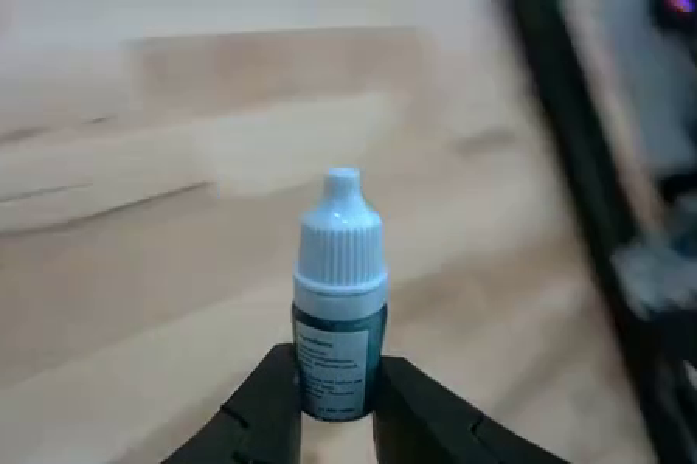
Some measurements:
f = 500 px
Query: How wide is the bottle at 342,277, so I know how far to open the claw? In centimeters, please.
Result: To grasp the bottle at 342,277, the gripper must open about 1.6 centimeters.
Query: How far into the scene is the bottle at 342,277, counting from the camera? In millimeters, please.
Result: The camera is separated from the bottle at 342,277 by 85 millimeters.
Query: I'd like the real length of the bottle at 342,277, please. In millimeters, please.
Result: The object referred to as the bottle at 342,277 is roughly 48 millimeters long.
